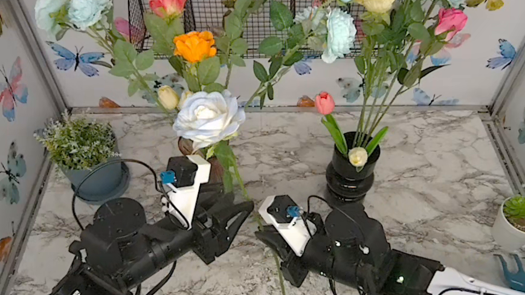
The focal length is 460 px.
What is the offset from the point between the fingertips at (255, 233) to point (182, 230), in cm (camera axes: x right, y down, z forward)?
-9.4, -3.0, -15.3
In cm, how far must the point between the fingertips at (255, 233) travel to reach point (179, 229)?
18.6
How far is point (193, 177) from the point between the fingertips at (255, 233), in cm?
21.7
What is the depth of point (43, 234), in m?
1.000
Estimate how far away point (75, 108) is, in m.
1.265
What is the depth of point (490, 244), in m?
0.981
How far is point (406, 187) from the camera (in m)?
1.077
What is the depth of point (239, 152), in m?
1.147
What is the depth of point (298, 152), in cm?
114.9
